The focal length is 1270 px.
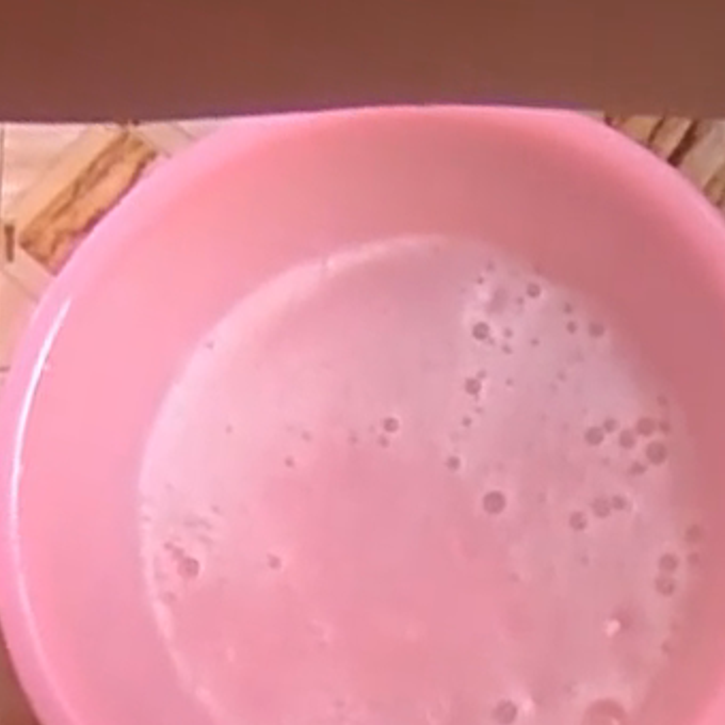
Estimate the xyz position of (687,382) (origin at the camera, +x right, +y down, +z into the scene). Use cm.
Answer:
(15.7, 0.9, 61.4)

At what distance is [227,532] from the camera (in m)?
0.63

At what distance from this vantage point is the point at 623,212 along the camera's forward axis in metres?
0.58

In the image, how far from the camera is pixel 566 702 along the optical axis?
1.918ft

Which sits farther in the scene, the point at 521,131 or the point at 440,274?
the point at 440,274

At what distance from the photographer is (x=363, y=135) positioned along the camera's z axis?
602 millimetres

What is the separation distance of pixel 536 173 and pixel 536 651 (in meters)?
0.22

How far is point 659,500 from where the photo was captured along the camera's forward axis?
0.61 m

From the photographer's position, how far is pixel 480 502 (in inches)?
24.25

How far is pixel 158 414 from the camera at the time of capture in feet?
2.13

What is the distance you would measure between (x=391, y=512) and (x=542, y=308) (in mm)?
125

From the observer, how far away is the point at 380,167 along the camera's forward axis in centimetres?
61.8

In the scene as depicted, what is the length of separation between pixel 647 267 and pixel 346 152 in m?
0.15

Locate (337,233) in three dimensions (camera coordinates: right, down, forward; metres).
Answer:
(-0.012, -0.067, 0.654)

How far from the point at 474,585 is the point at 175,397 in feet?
0.57

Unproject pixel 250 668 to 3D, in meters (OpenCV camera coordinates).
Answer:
(-0.050, 0.137, 0.602)

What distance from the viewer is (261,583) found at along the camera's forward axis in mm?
617

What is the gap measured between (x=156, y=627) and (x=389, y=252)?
21.4 cm

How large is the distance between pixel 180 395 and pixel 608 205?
9.19 inches

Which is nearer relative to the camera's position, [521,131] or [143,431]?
[521,131]
